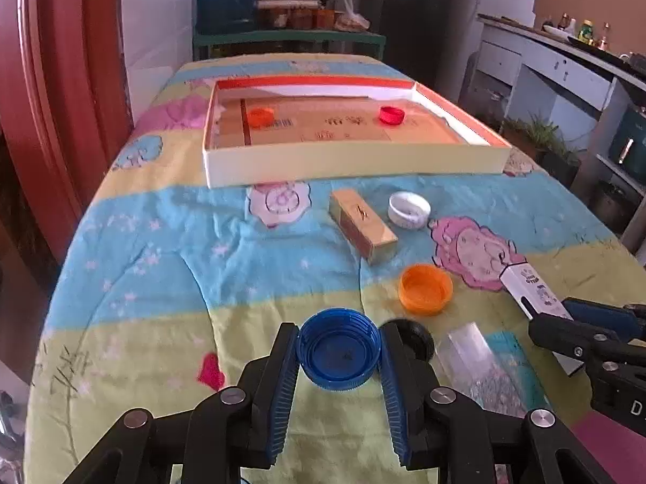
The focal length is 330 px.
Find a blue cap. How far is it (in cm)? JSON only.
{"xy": [339, 343], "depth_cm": 12.4}
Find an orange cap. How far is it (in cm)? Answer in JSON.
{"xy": [425, 287], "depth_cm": 18.7}
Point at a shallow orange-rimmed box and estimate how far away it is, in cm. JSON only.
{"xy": [324, 131], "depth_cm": 33.3}
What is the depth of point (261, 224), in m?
0.219
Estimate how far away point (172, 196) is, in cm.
23.1
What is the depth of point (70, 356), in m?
0.125
